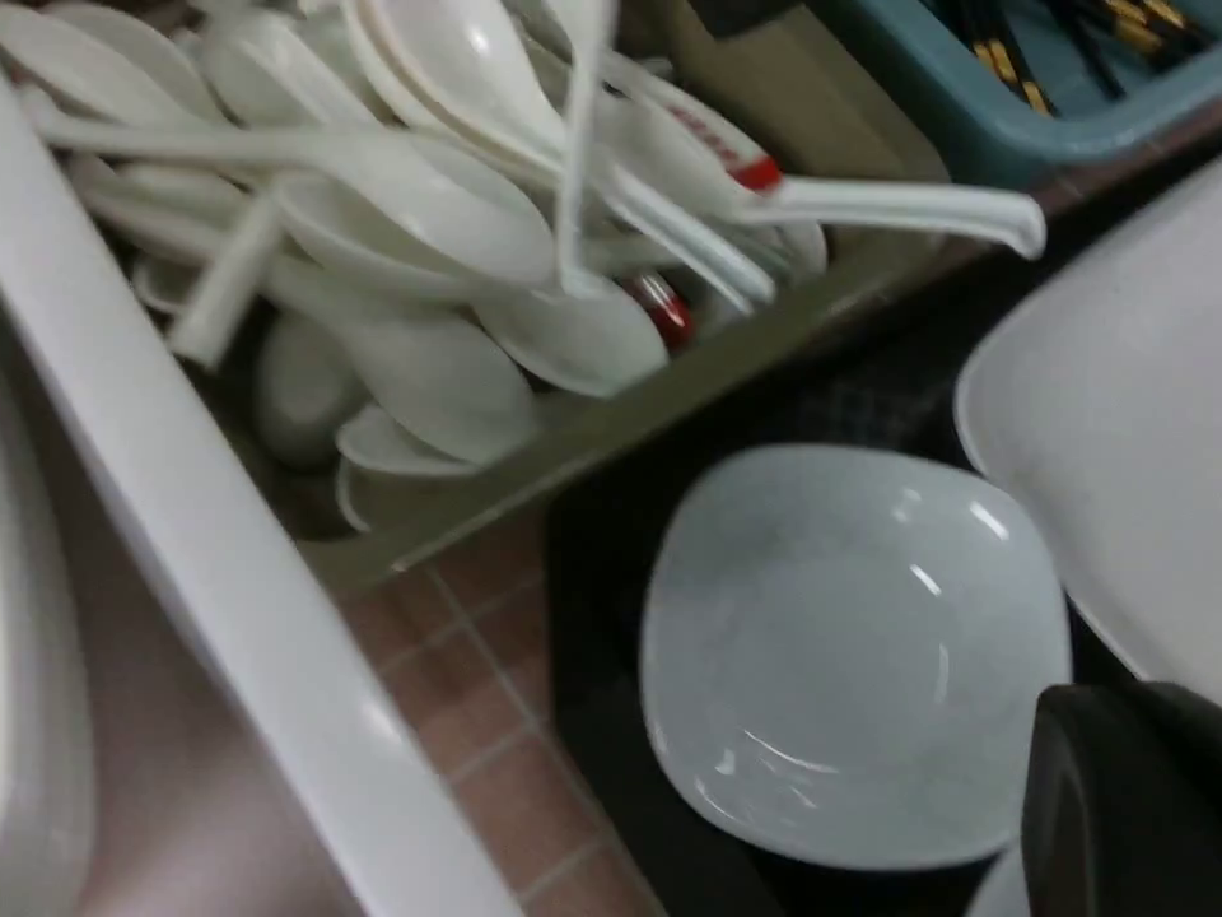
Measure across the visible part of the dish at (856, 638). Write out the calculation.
Real size ≈ 12.6 cm
Edges: (799, 859), (906, 456)
Apparent size = √((906 - 799)² + (859 - 456)²) = 417 px
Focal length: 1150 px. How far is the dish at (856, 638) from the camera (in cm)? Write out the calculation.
Distance = focal length · real size / apparent size = 1150 · 12.6 / 417 = 34.7 cm
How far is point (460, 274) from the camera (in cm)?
31.6
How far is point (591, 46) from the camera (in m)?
0.342
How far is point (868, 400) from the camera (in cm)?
39.5
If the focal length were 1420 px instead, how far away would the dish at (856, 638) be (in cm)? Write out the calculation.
Distance = focal length · real size / apparent size = 1420 · 12.6 / 417 = 42.9 cm
